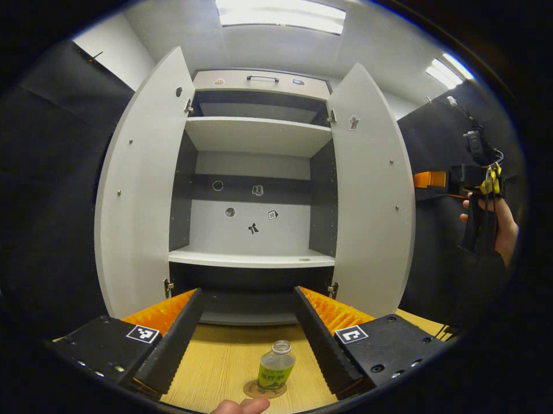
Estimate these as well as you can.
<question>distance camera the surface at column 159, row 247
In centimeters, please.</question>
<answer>32.0 cm or so.</answer>
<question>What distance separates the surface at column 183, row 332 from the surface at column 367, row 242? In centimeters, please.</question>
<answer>About 38.1 cm, straight-line.</answer>
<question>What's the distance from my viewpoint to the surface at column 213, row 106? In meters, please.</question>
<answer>Roughly 0.568 m.</answer>
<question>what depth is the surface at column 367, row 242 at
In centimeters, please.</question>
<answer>Close to 36.3 cm.</answer>
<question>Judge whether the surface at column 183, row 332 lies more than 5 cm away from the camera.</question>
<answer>Yes</answer>
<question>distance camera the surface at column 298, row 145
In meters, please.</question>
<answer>I'd say 0.635 m.</answer>
